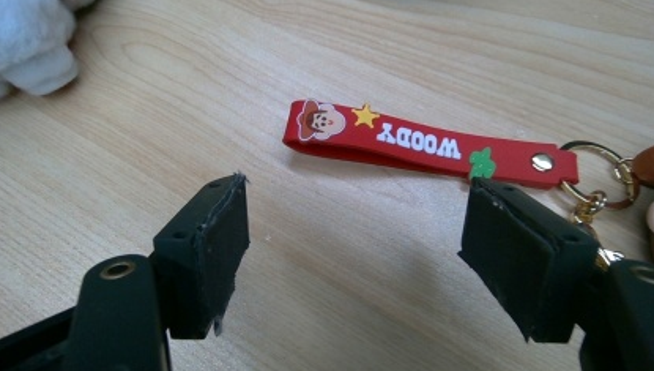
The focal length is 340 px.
The camera is separated from the brown charm located at [651, 168] by 0.117 metres.
The surface at [104, 180] is at a depth of 0.136 metres.
The surface at [104, 180] lies at a distance from the surface at [533, 297] of about 0.149 metres.
The straight-line distance between the strap located at [419, 142] and the surface at [399, 223] is 0.031 metres.
The camera's distance to the surface at [498, 191] comes out to 0.086 metres.
Of the surface at [374, 307] and the surface at [235, 130], the shallower in depth is the surface at [374, 307].
In camera coordinates, the strap located at [419, 142] has a depth of 0.128 metres.
The camera's distance to the surface at [533, 297] comes out to 0.069 metres.
